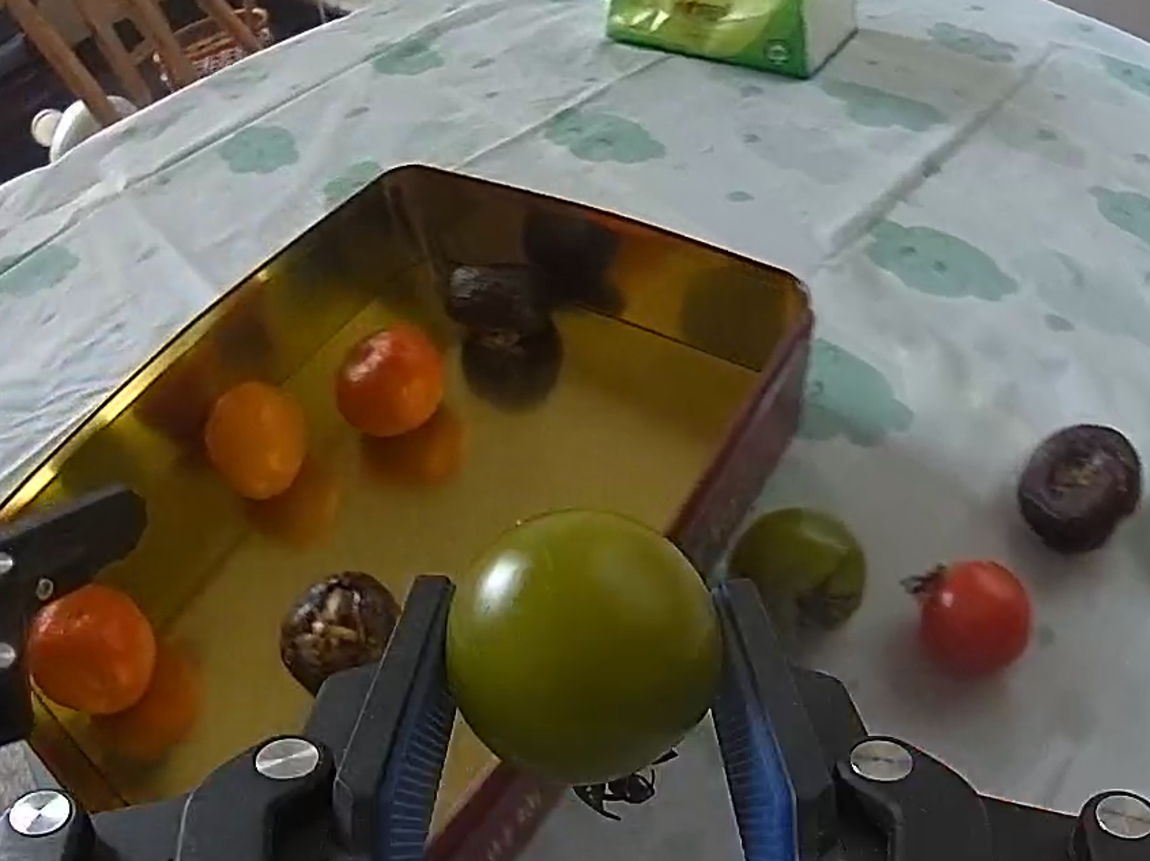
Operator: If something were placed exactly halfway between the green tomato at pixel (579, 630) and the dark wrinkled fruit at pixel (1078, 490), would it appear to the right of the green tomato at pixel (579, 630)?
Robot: Yes
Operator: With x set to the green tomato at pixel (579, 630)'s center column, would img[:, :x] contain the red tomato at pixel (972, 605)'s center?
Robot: No
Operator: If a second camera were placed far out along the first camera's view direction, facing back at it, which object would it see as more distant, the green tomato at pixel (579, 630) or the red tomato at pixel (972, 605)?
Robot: The green tomato
